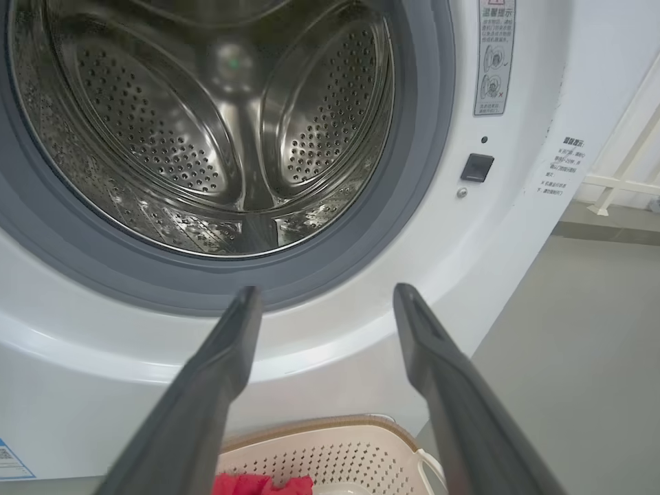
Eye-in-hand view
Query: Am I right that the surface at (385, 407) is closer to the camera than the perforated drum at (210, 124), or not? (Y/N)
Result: Y
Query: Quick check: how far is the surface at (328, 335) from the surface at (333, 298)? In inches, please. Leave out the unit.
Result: 1.9
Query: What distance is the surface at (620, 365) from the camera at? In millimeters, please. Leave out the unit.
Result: 747
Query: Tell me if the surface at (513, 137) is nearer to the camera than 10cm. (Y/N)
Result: N
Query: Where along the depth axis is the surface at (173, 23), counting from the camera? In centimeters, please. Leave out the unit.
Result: 39.2
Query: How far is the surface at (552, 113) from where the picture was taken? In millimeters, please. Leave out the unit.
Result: 220
